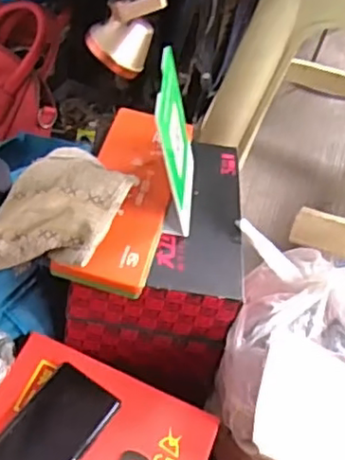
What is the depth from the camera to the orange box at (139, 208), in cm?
66.5
